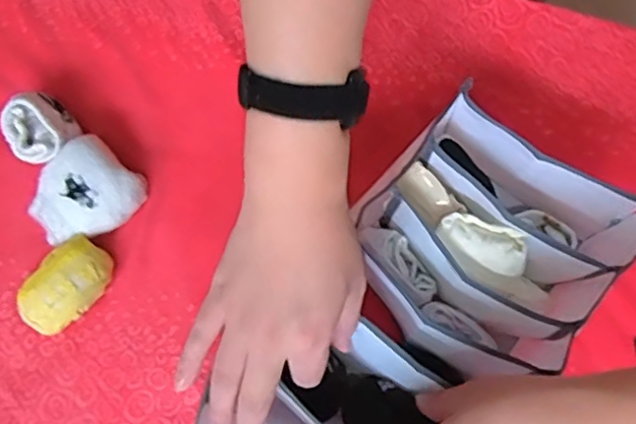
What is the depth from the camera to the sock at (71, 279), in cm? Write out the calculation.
Edges: (26, 325), (103, 248)
True span parallel to the image plane ≈ 9.0 cm
Apparent span = sqrt((103 - 26)^2 + (325 - 248)^2) = 109 px
Focal length ≈ 610 px
Depth = focal length * true span / apparent span = 610 * 9.0 / 109 = 50.4 cm
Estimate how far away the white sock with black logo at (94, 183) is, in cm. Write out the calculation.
Edges: (122, 164), (47, 242)
True span parallel to the image plane ≈ 9.4 cm
Apparent span = sqrt((122 - 47)^2 + (242 - 164)^2) = 108 px
Depth = focal length * true span / apparent span = 610 * 9.4 / 108 = 53.1 cm
